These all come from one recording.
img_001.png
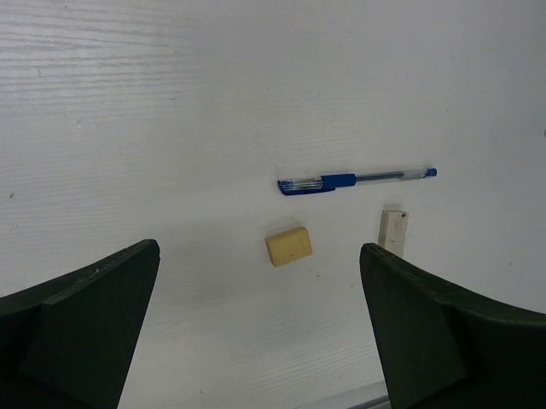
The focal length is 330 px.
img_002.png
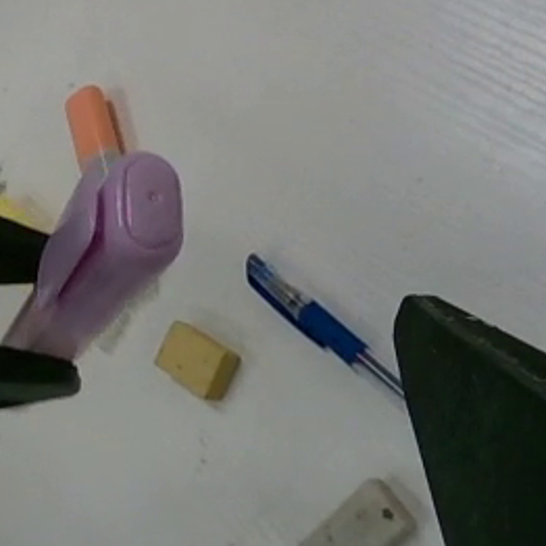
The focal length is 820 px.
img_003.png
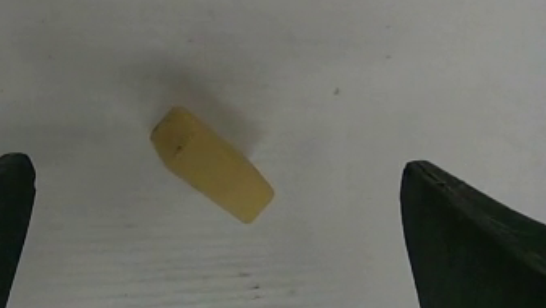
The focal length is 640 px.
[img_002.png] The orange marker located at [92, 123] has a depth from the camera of 42.2 centimeters.
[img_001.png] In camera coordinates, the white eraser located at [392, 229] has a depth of 28.2 centimeters.
